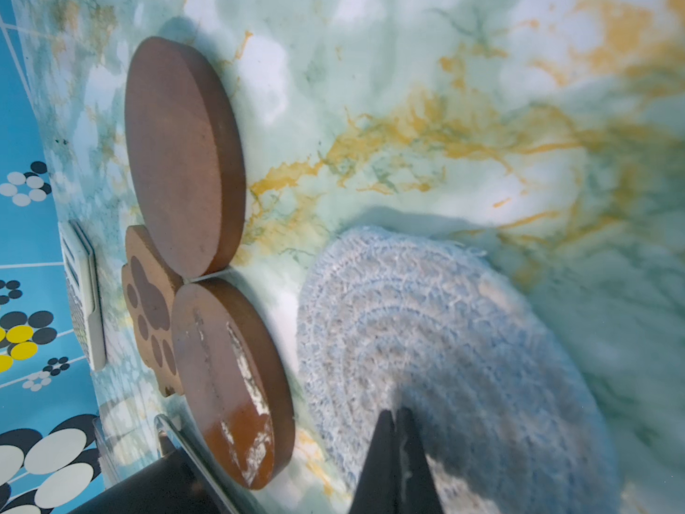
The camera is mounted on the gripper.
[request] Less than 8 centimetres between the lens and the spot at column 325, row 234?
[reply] No
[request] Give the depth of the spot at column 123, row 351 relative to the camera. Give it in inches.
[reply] 15.5 inches
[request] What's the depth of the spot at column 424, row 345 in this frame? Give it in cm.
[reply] 8.3 centimetres
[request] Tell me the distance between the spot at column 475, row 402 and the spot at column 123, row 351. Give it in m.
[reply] 0.423 metres
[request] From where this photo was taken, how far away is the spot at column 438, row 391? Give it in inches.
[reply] 3.2 inches
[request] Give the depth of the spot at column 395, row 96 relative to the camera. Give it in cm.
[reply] 8.4 centimetres
